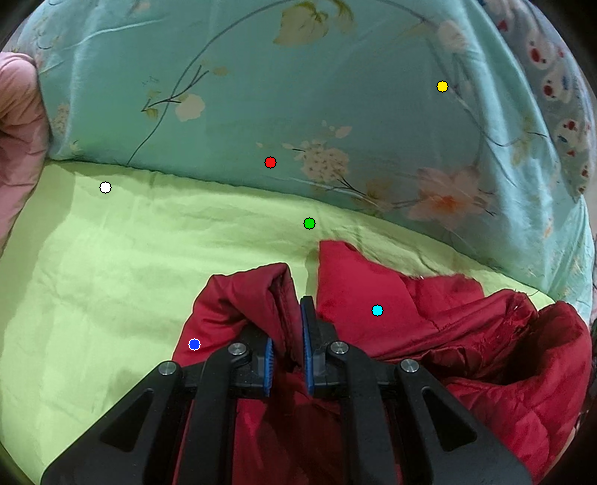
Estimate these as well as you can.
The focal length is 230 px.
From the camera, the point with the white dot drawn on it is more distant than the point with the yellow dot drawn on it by 7.8 centimeters.
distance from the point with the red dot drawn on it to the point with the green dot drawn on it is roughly 7.6 centimeters
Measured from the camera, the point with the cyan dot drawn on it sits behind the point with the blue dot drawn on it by 7.6 centimeters.
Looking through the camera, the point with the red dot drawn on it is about 22.9 centimeters away.
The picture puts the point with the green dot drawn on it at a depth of 24.1 centimeters.
